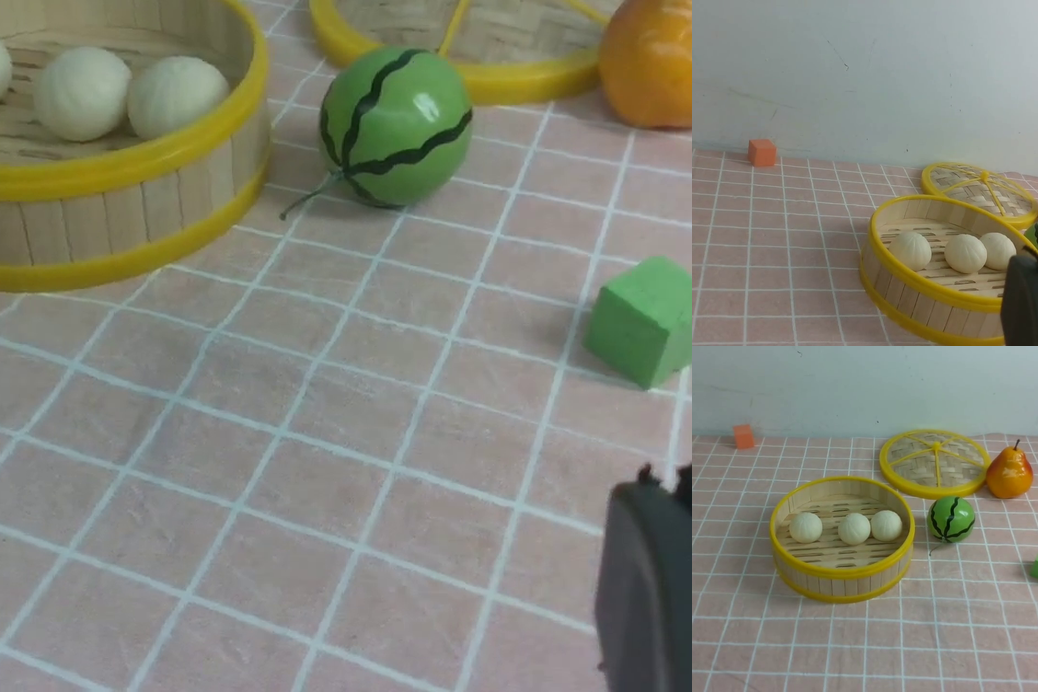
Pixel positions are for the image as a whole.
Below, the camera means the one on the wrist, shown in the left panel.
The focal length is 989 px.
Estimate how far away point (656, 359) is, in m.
0.397
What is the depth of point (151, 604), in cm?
34.6
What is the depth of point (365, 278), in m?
0.468
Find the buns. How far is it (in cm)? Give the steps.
Pixel: (81, 92)
Edges: (82, 46), (82, 140)
Size in the image = 140 - 46 = 94 px
Real size ~ 4.7 cm
Depth = focal length * real size / size in the image = 989 * 4.7 / 94 = 49.5 cm
